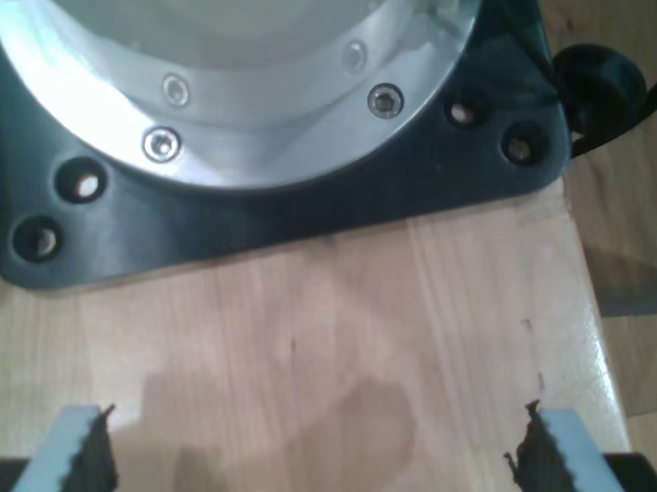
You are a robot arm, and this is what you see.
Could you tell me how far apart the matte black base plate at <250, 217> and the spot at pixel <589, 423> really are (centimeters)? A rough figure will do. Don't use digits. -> Ten centimetres
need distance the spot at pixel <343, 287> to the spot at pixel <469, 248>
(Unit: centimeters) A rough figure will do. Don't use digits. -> Three centimetres
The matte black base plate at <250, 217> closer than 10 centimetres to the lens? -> No
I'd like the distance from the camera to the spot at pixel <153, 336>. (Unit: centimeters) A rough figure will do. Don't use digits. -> Eighteen centimetres
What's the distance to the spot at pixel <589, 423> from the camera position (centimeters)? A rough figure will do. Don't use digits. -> Eighteen centimetres
